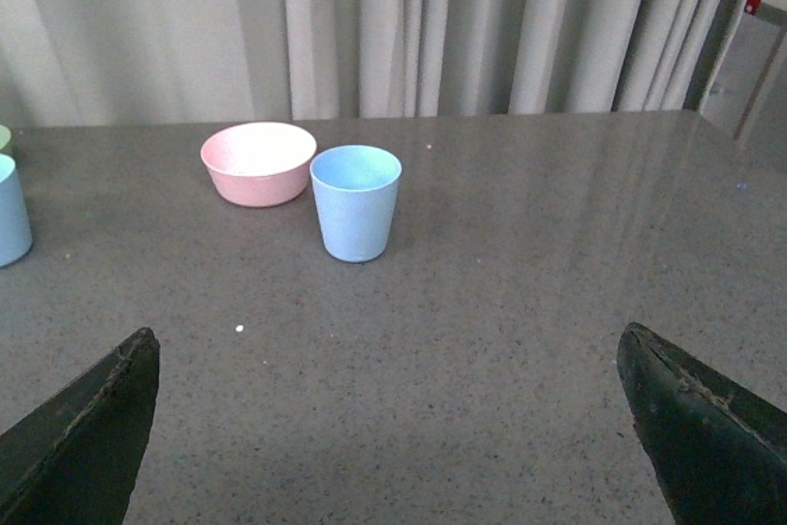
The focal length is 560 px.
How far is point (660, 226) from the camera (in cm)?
53.6
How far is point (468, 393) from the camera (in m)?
0.373
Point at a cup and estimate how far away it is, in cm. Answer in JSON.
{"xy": [355, 175], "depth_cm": 50.5}
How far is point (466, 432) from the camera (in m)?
0.348
